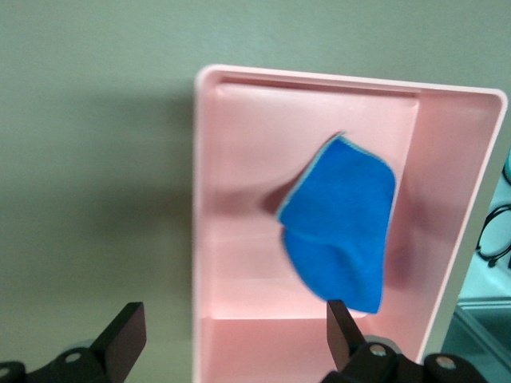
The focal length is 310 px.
Operator: Depth-wise, the cloth or the pink bin: which comes first? Use a full sentence.
Robot: When the cloth and the pink bin are compared by distance to the camera, the closer is the cloth.
Operator: What's the physical length of the cloth? Use a full sentence.
Robot: Judging from the image, the cloth is about 18.3 cm long.
Operator: How wide is the cloth, for grasping purposes? Use a full sentence.
Robot: The real-world width of the cloth is close to 11.2 cm.
